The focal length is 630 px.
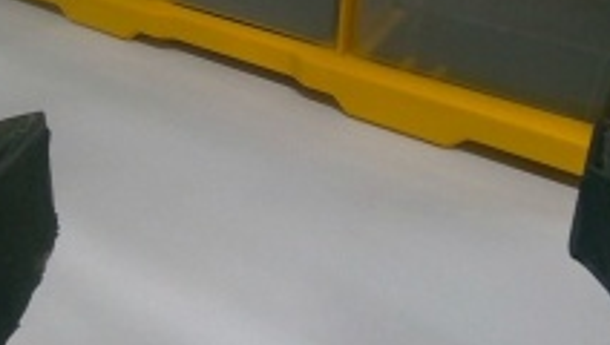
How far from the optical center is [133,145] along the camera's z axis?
275 mm

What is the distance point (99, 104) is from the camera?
29.9 cm

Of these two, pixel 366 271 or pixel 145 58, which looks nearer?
pixel 366 271

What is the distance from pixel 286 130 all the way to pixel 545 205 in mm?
112

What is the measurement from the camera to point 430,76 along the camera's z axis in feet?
0.929

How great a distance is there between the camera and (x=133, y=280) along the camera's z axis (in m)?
0.219

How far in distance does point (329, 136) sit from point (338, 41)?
0.045 m

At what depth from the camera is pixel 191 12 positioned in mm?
327

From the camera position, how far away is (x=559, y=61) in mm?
253

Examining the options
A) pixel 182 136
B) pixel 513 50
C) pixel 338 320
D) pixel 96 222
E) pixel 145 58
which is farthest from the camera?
pixel 145 58

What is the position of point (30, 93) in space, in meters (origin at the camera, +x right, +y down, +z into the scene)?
(-0.140, -0.040, 0.304)

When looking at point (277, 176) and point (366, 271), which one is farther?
point (277, 176)

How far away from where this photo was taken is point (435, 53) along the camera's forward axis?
277 mm

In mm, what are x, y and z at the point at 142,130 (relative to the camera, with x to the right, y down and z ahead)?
(-76, -19, 284)

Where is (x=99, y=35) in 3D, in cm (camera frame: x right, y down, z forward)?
(-12.1, -8.0, 35.2)

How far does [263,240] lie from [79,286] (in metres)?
0.068

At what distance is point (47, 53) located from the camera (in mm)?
335

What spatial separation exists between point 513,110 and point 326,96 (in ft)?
0.292

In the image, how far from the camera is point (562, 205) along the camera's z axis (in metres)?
0.259

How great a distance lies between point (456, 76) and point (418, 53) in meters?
0.019

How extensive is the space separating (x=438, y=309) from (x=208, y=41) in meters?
0.183

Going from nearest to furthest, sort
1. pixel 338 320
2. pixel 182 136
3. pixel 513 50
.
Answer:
pixel 338 320, pixel 513 50, pixel 182 136

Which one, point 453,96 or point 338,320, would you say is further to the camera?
point 453,96
